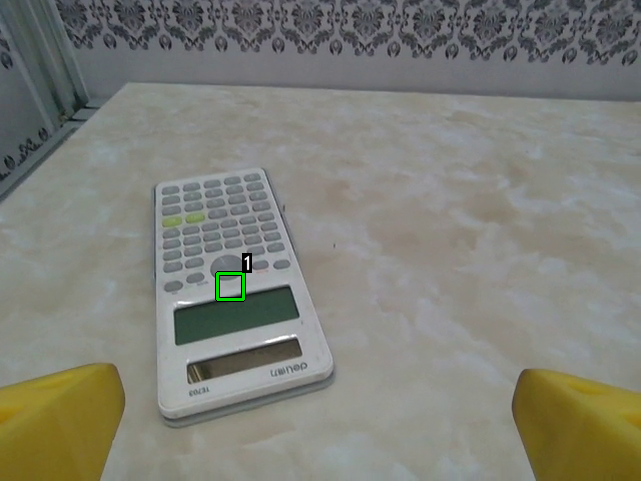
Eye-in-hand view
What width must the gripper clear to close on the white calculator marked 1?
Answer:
about 7.7 cm
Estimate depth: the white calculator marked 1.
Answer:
about 20.8 cm
